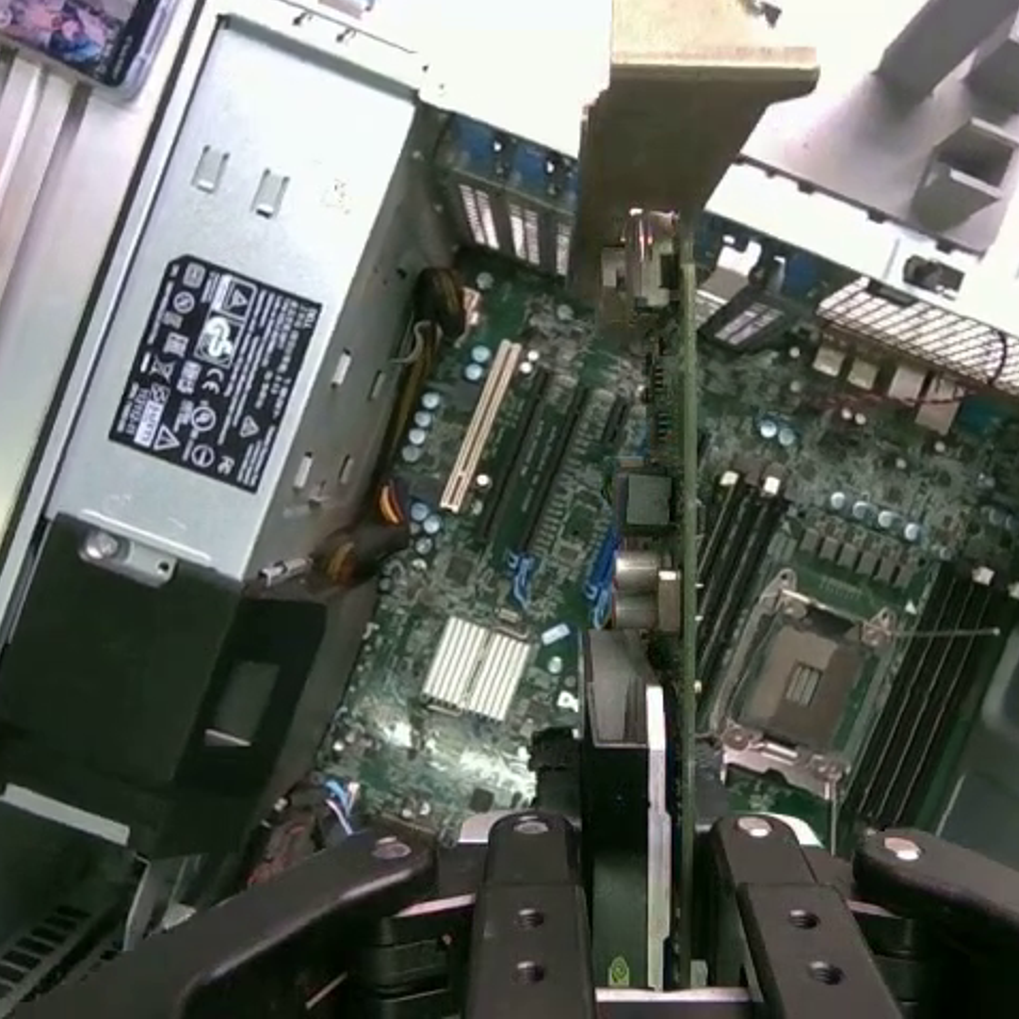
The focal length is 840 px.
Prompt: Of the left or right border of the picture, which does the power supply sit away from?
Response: Right.

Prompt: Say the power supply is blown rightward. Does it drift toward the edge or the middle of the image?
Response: The middle.

